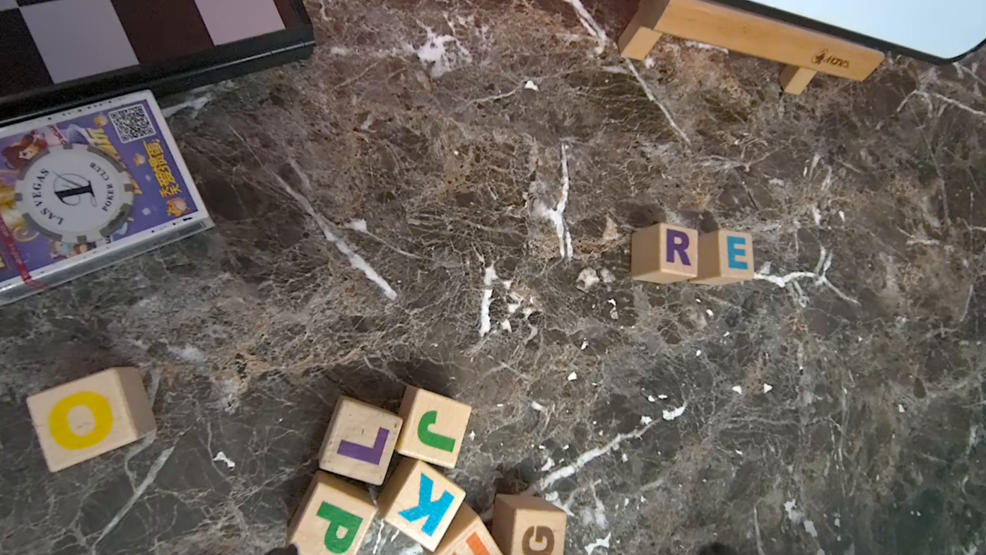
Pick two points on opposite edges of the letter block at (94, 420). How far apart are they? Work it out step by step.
Physical span ≈ 2.8 cm
Edges: (80, 379), (105, 452)
Span in pixels = √((105 - 80)² + (452 - 379)²) = 77 px
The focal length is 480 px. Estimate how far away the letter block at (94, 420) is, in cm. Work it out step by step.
Depth = focal length × physical span / span in pixels = 480 × 2.8 / 77 = 17.5 cm
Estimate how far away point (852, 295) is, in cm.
39.0
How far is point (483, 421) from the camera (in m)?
0.270
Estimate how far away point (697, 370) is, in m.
0.327
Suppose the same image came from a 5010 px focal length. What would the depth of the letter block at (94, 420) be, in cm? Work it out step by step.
Depth = focal length × physical span / span in pixels = 5010 × 2.8 / 77 = 182.2 cm
